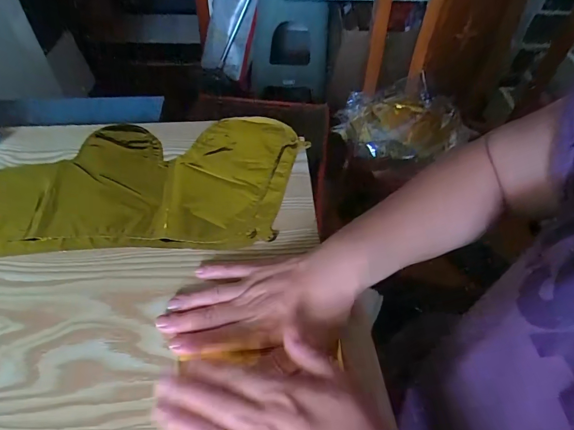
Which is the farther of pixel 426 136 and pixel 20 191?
pixel 426 136

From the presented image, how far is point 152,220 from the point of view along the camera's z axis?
0.390 metres

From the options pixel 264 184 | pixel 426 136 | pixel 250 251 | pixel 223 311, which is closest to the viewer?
pixel 223 311

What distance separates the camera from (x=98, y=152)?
0.447 metres

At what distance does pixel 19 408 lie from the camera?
0.264 m

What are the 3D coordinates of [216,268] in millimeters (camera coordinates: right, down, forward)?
(-69, 52, 340)

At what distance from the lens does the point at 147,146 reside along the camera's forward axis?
1.504 feet

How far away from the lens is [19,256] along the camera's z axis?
0.350 meters

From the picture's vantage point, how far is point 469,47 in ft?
3.120

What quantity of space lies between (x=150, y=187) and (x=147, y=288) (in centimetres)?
13.9

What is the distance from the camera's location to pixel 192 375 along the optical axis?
0.249m

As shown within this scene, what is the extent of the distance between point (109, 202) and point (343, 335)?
0.976 ft

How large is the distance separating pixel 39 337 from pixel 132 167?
220mm

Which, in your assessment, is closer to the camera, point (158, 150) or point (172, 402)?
point (172, 402)

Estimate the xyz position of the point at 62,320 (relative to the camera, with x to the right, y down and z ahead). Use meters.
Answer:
(-0.206, 0.096, 0.311)

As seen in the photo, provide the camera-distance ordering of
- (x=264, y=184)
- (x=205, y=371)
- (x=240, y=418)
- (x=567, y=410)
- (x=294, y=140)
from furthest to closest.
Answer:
(x=294, y=140), (x=264, y=184), (x=205, y=371), (x=240, y=418), (x=567, y=410)

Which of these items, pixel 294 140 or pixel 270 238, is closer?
pixel 270 238

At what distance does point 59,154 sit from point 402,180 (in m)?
0.680

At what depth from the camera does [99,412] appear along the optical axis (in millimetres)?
267

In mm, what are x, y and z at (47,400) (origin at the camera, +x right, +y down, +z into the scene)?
(-192, 148, 269)

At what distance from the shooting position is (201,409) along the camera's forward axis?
23.3cm

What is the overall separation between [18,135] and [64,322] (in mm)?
317

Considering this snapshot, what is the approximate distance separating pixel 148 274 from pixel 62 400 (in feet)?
0.406
